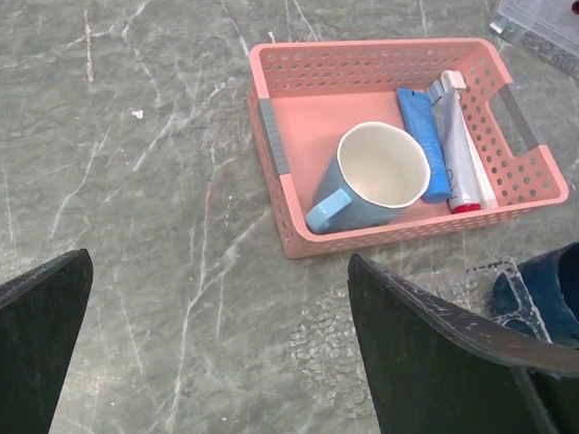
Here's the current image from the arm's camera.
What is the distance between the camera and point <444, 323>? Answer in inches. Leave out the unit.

3.6

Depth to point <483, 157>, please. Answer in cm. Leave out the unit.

56.1

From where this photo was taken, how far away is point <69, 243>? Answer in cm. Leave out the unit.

39.9

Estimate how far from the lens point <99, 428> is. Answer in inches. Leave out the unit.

13.9

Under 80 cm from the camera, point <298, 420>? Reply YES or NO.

YES

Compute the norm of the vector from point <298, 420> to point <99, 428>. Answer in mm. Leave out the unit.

169

